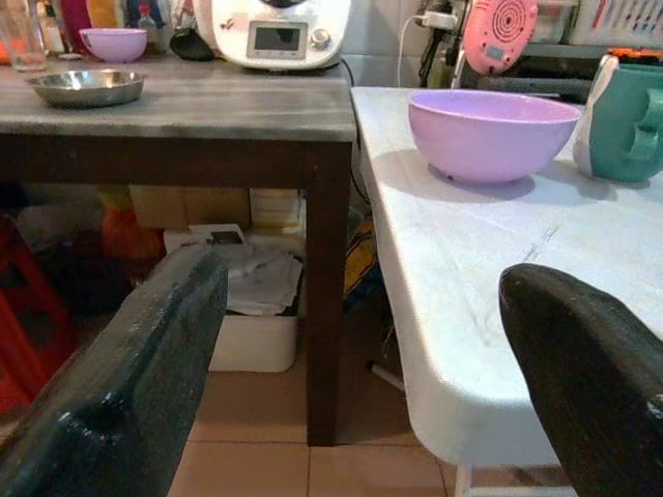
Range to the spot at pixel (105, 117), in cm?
About 53.6 centimetres.
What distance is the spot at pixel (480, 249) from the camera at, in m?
About 0.273 metres.
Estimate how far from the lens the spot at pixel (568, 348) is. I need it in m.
About 0.075 metres.
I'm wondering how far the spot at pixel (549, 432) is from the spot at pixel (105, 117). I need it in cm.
About 60.3 centimetres.
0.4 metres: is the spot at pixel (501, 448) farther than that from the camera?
No.
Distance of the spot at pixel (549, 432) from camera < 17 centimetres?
Yes.
